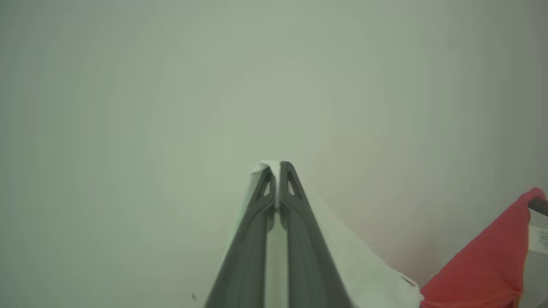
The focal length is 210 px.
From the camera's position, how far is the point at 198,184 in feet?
0.667

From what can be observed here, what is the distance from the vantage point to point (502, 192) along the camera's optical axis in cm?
54.4

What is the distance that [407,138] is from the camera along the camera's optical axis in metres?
0.373

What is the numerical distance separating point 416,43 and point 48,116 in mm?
489

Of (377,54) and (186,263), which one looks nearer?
(186,263)

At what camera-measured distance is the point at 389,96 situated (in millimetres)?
326

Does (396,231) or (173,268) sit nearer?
(173,268)

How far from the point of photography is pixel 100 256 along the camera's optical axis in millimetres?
174

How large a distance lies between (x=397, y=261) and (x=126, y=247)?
0.357 m

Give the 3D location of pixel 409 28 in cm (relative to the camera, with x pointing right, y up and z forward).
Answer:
(22.7, 22.5, 33.6)

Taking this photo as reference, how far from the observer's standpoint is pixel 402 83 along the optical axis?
1.093ft

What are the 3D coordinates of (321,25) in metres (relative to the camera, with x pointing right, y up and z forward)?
(0.063, 0.185, 0.276)

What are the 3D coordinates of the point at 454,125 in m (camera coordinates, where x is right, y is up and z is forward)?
(0.399, 0.082, 0.448)

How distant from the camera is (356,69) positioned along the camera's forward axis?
277mm

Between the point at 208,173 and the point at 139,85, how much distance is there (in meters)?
0.100

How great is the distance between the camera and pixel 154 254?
0.623 feet

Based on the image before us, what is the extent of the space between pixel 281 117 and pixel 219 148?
0.252 ft

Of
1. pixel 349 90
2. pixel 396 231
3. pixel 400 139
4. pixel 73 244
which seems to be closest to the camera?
pixel 73 244

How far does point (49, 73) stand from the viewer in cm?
16.8

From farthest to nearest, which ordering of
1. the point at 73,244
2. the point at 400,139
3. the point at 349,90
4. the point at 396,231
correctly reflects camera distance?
the point at 400,139, the point at 396,231, the point at 349,90, the point at 73,244

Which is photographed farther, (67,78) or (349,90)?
(349,90)

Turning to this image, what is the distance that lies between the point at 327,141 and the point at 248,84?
117 mm

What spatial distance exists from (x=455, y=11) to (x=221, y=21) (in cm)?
48.6
